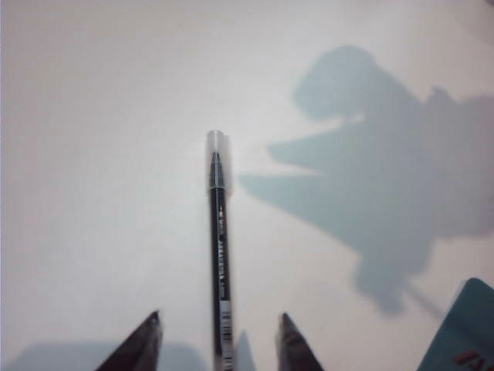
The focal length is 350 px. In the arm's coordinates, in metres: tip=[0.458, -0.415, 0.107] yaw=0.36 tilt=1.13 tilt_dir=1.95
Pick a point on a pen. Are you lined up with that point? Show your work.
Pen: pixel (218, 256)
Going straight down, the gripper lands at: (230, 362)
Offset right in the image ~ -0.009 m
Offset up in the image ~ 0.042 m
Image right, in the arm's axes = (cos(yaw), sin(yaw)) = (cos(0.36), sin(0.36)) = (0.936, 0.352)
Image up, in the arm's axes = (-sin(yaw), cos(yaw)) = (-0.352, 0.936)
Move = offset right * image right + offset up * image up = -0.009 * (0.936, 0.352) + 0.042 * (-0.352, 0.936) = (-0.023, 0.036) m
Goal = tip + move = (0.458, -0.415) + (-0.023, 0.036) = (0.435, -0.379) m
Distance to move = sqrt((-0.023)**2 + 0.036**2) = 0.043 m
Lined up (within 0.02 m)? 0.043 >= 0.02, so no
